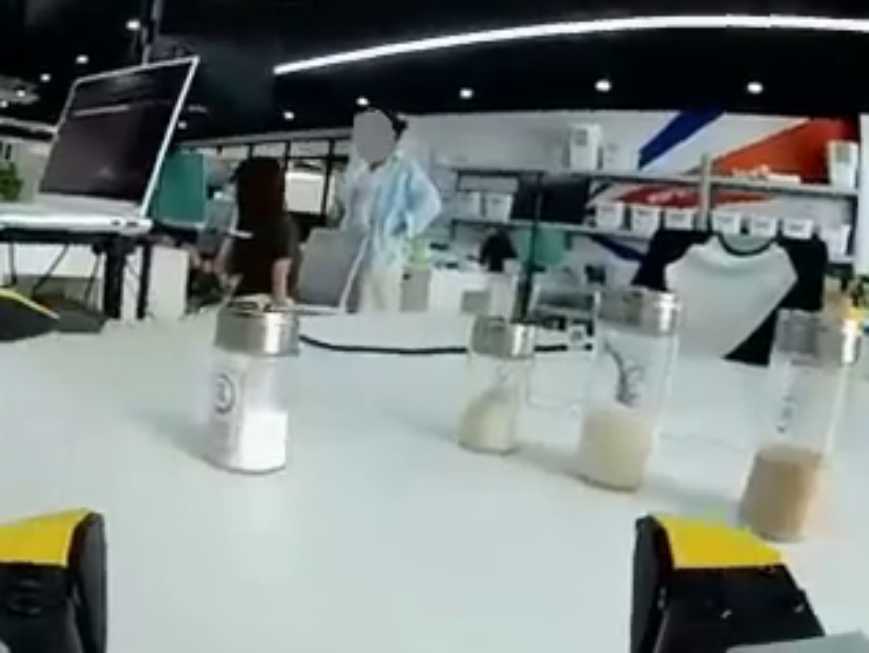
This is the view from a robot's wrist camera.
- Suppose both were swapped for identical balls at the same spots. Which ball would appear larger, the seasoning bottle at pixel x=256, y=333 or the laptop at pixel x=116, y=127?
A: the laptop B: the seasoning bottle
- B: the seasoning bottle
- A robot computes the horizontal offset from the laptop to the seasoning bottle at pixel x=256, y=333 in image pixels, with x increasing rightward. Is that offset negative or positive?
A: positive B: negative
- A: positive
- If a fog effect that thickens with distance were added to this image, which of the seasoning bottle at pixel x=256, y=333 or the laptop would look more washed out?
A: the seasoning bottle B: the laptop
- B: the laptop
- Sweeping a ruler's edge bottom-to-top across the picture, which object does it meet first, the seasoning bottle at pixel x=256, y=333 or the laptop?
A: the seasoning bottle B: the laptop
- A: the seasoning bottle
- In the camera image, is it false that the seasoning bottle at pixel x=256, y=333 isn't on the laptop's left?
A: no B: yes
- A: no
